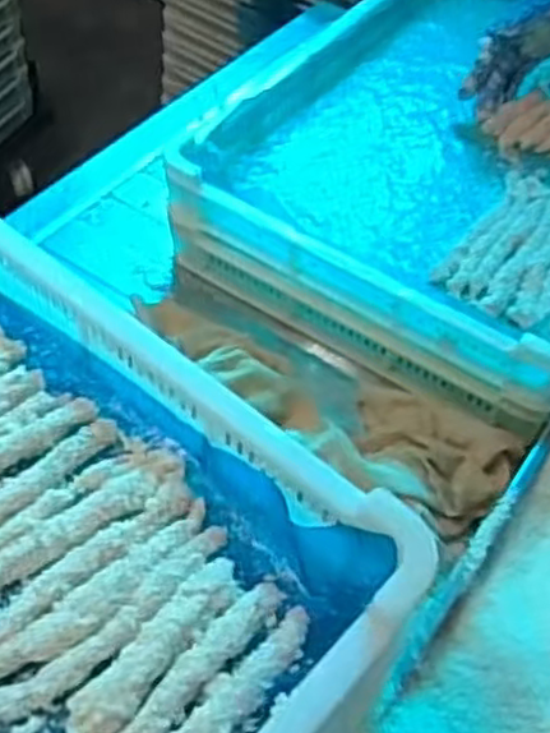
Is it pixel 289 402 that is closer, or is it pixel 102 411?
pixel 102 411

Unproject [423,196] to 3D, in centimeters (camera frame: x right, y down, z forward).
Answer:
(13.8, -15.9, 85.8)

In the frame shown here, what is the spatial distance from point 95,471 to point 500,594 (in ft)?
0.947

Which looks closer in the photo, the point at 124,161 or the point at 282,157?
the point at 282,157

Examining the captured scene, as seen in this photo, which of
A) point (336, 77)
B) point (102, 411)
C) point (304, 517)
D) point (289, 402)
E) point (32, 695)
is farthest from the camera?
point (336, 77)

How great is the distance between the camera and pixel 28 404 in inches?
19.76

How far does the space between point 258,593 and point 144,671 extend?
6.6 cm

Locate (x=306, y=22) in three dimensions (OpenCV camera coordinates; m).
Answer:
(0.042, -0.458, 1.225)

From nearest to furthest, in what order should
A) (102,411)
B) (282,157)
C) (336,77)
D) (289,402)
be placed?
(102,411) < (289,402) < (282,157) < (336,77)

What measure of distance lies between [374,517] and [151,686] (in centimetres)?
12.6

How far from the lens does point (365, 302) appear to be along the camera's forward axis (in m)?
0.751

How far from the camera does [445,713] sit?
544mm

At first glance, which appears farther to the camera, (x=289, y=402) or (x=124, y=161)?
(x=124, y=161)

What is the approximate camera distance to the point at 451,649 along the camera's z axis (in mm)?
570

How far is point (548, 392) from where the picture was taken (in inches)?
27.31

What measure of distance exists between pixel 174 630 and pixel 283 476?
0.091 metres

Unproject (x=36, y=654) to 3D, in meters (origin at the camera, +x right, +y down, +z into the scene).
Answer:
(-0.108, 0.130, 0.410)

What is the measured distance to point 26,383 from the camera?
1.675ft

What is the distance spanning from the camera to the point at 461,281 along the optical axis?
77.3 centimetres

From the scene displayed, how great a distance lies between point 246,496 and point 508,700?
0.717 feet

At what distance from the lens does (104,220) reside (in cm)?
91.6

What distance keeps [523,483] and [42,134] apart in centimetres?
239.8

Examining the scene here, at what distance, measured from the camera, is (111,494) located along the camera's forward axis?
1.529 feet
